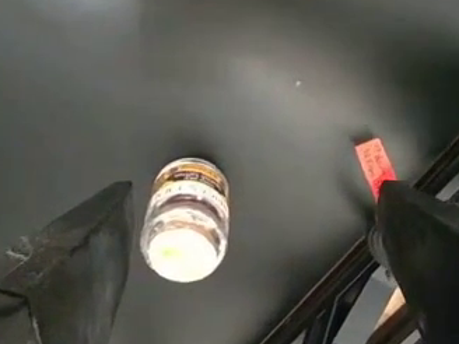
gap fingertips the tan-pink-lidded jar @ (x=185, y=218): 9.5cm
